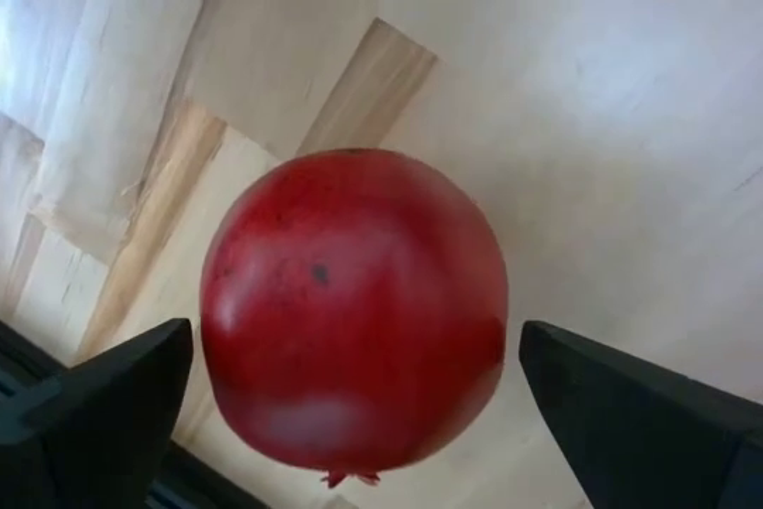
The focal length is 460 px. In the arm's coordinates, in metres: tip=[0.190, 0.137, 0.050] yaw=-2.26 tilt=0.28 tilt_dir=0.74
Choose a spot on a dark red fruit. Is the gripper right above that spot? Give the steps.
Dark red fruit: at (352, 283)
Going straight down, the gripper lands at: (360, 338)
Offset right in the image ≈ 0.002 m
Offset up in the image ≈ 0.021 m
Image right, in the arm's axes = (cos(yaw), sin(yaw)) = (cos(-2.26), sin(-2.26)) = (-0.636, -0.772)
Image up, in the arm's axes = (-sin(yaw), cos(yaw)) = (0.772, -0.636)
Move = offset right × image right + offset up × image up = 0.002 × (-0.636, -0.772) + 0.021 × (0.772, -0.636) = (0.015, -0.015) m
Target = tip + move = (0.190, 0.137) + (0.015, -0.015) = (0.205, 0.122) m
Distance to move = √(0.015² + (-0.015)²) = 0.021 m
Lined up (within 0.02 m)? 0.021 ≥ 0.02, so no
